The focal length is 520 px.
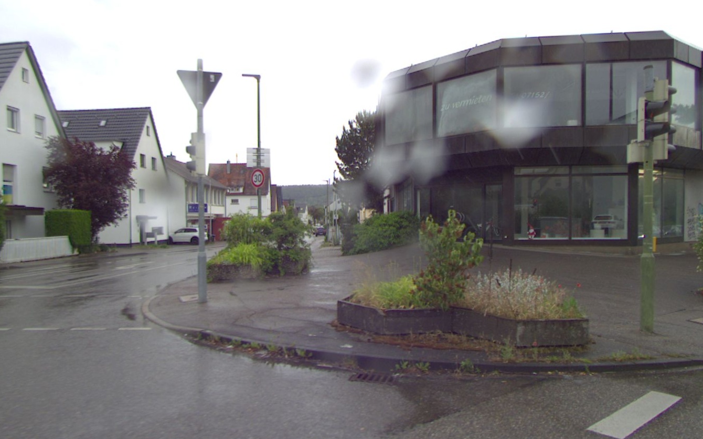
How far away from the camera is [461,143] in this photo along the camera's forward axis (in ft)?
65.7

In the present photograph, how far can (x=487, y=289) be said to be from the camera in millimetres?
6606

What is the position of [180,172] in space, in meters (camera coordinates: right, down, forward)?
(-17.79, -4.69, 52.72)

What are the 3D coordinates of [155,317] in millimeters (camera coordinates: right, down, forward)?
(-3164, 1524, 8093)

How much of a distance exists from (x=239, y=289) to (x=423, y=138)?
12.8 metres

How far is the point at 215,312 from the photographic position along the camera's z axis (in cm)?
813

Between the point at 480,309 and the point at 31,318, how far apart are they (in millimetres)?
6880

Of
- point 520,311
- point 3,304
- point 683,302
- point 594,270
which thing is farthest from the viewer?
point 594,270

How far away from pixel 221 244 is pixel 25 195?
19708 mm

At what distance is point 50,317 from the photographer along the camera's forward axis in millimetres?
8123

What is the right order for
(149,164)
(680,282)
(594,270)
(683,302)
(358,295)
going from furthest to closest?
(149,164) → (594,270) → (680,282) → (683,302) → (358,295)

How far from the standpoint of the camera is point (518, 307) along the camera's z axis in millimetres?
6419

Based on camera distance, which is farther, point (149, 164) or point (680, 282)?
point (149, 164)

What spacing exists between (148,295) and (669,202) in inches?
958

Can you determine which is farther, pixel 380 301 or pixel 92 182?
pixel 92 182

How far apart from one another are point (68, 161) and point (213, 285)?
21360mm

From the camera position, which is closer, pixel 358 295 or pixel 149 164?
pixel 358 295

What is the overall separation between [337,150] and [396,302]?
2621 centimetres

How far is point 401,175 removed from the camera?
2503 centimetres

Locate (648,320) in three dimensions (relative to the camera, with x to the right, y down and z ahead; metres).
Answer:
(4.05, 1.35, 7.67)

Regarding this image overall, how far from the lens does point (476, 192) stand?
116ft

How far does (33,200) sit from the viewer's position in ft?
89.2

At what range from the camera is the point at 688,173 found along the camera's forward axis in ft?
75.4
